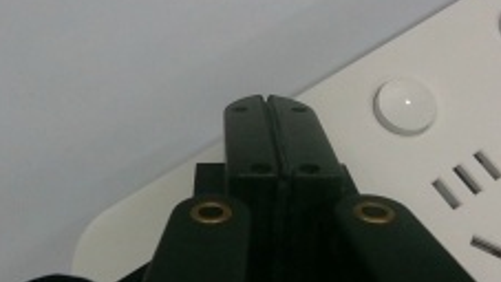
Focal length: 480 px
Suppose the round button at (404,102) and a cup placed at the exact middle of the image trade positions. Which way does the round button at (404,102) travel, left or right? Format: JSON
Answer: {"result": "left"}
Once the photo is flipped left to right, which side of the frame holds the round button at (404,102), left or right? Format: JSON
Answer: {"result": "left"}
